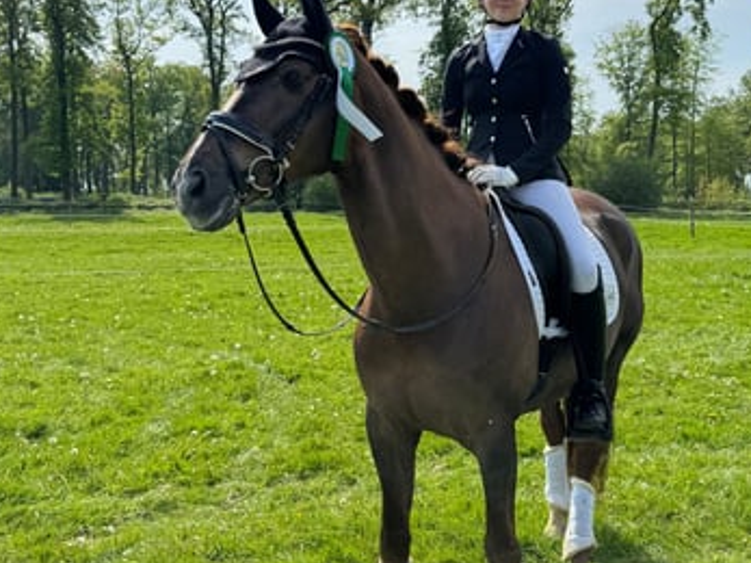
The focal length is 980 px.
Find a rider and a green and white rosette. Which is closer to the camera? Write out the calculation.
Rider: at (531, 148), depth ≈ 303.7 cm
Green and white rosette: at (345, 98), depth ≈ 242.5 cm
Comparison: 242.5 < 303.7
Answer: green and white rosette
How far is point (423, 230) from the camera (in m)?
2.60
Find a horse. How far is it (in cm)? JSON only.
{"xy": [420, 312], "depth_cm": 262.6}
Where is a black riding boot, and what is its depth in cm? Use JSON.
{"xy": [589, 369], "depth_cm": 303.9}
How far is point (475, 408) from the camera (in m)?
2.65
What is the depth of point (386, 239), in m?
2.58
